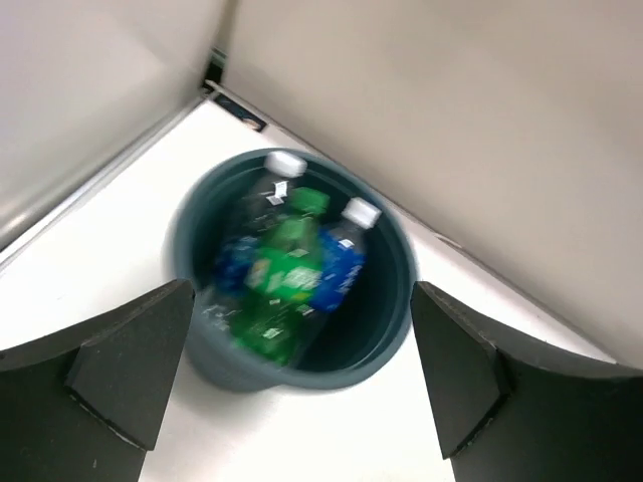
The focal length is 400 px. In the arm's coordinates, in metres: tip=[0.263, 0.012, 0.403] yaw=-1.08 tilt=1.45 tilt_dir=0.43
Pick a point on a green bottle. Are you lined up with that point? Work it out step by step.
Green bottle: at (279, 286)
Where the gripper would land, going straight down: (170, 421)
Gap right in the picture ≈ 0.049 m
Gap up in the picture ≈ 0.086 m
Picture right, in the arm's axes = (cos(yaw), sin(yaw)) = (cos(-1.08), sin(-1.08)) = (0.471, -0.882)
Picture up, in the arm's axes = (-sin(yaw), cos(yaw)) = (0.882, 0.471)
Move = gap right × picture right + gap up × picture up = 0.049 × (0.471, -0.882) + 0.086 × (0.882, 0.471) = (0.099, -0.003) m
New position = tip + move = (0.263, 0.012) + (0.099, -0.003) = (0.362, 0.009) m
Distance to move = √(0.099² + (-0.003)²) = 0.099 m
Lined up (within 0.02 m)? 0.099 ≥ 0.02, so no
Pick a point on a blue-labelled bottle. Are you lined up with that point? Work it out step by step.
Blue-labelled bottle: at (342, 263)
Where the gripper would land, going straight down: (170, 421)
Gap right in the picture ≈ 0.110 m
Gap up in the picture ≈ 0.121 m
Picture right, in the arm's axes = (cos(yaw), sin(yaw)) = (cos(-1.08), sin(-1.08)) = (0.471, -0.882)
Picture up, in the arm's axes = (-sin(yaw), cos(yaw)) = (0.882, 0.471)
Move = gap right × picture right + gap up × picture up = 0.110 × (0.471, -0.882) + 0.121 × (0.882, 0.471) = (0.159, -0.040) m
New position = tip + move = (0.263, 0.012) + (0.159, -0.040) = (0.422, -0.028) m
Distance to move = √(0.159² + (-0.040)²) = 0.164 m
Lined up (within 0.02 m)? 0.164 ≥ 0.02, so no
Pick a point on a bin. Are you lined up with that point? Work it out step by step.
Bin: at (397, 302)
Where the gripper would land, going straight down: (170, 421)
Gap right in the picture ≈ 0.168 m
Gap up in the picture ≈ 0.090 m
Picture right, in the arm's axes = (cos(yaw), sin(yaw)) = (cos(-1.08), sin(-1.08)) = (0.471, -0.882)
Picture up, in the arm's axes = (-sin(yaw), cos(yaw)) = (0.882, 0.471)
Move = gap right × picture right + gap up × picture up = 0.168 × (0.471, -0.882) + 0.090 × (0.882, 0.471) = (0.159, -0.106) m
New position = tip + move = (0.263, 0.012) + (0.159, -0.106) = (0.422, -0.094) m
Distance to move = √(0.159² + (-0.106)²) = 0.191 m
Lined up (within 0.02 m)? 0.191 ≥ 0.02, so no
